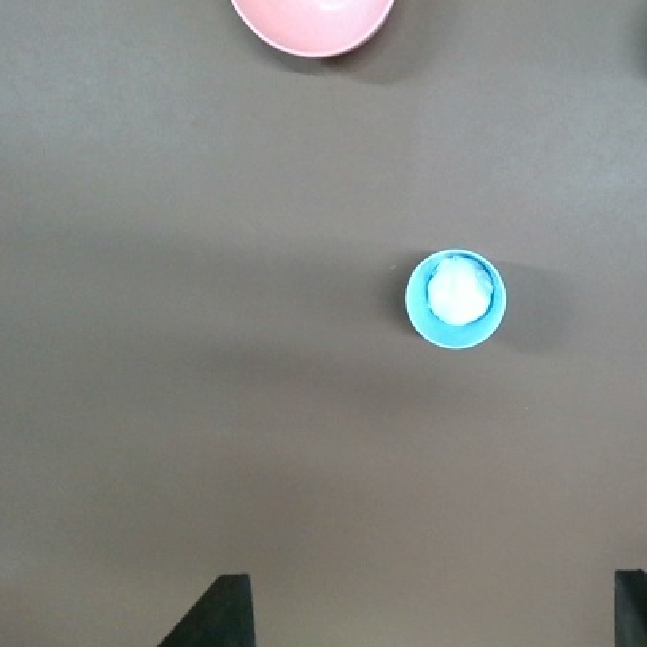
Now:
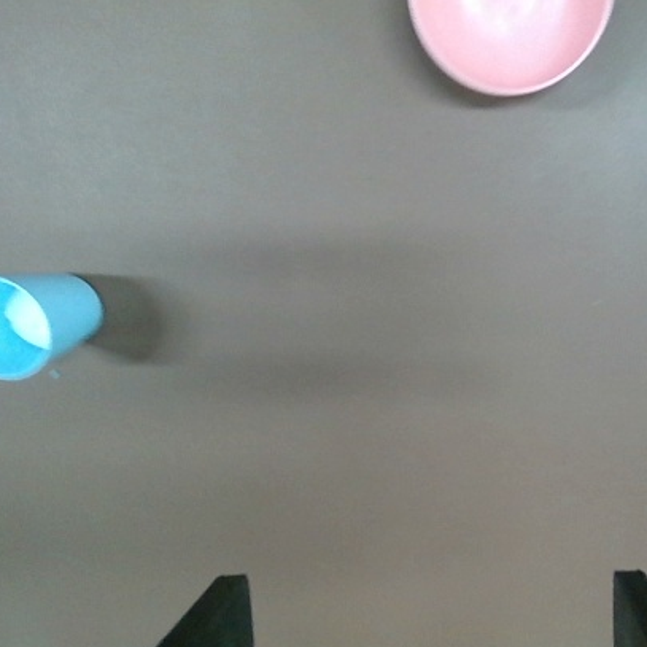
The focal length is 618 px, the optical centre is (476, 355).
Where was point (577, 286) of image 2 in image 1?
[376, 251]
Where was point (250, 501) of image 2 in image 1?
[59, 419]
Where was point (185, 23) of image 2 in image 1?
out of view
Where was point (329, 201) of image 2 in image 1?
[155, 140]
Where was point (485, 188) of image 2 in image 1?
[298, 147]
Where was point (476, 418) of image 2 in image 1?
[276, 365]
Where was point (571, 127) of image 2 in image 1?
[379, 102]
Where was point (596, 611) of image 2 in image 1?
[380, 570]
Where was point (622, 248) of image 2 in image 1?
[419, 220]
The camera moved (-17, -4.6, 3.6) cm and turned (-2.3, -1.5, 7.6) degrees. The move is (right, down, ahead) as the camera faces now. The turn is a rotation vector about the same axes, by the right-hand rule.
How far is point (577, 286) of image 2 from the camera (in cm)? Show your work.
Match in image 1: (376, 251)
Lens distortion: small
Without the rotation = (376, 251) rotated by (2.3, 1.5, -7.6) degrees = (377, 239)
Shift in x = 377 − 577 = -200 px
Pixels from centre = 377 − 476 = -99 px
Depth = (focal length × move right − pixels from centre × move ahead) ÷ shift = (618 × (-17) − (-99) × 3.6) ÷ (-200) = (-10506 − (-356.4)) ÷ (-200) = -10149.6 ÷ (-200) = 50.7 cm
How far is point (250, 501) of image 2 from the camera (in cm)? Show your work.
Match in image 1: (59, 419)
Lens distortion: small
Without the rotation = (59, 419) rotated by (2.3, 1.5, -7.6) degrees = (94, 445)
Shift in x = 94 − 250 = -156 px
Pixels from centre = 94 − 476 = -382 px
Depth = (focal length × move right − pixels from centre × move ahead) ÷ shift = (618 × (-17) − (-382) × 3.6) ÷ (-156) = (-10506 − (-1375.2)) ÷ (-156) = -9130.8 ÷ (-156) = 58.5 cm
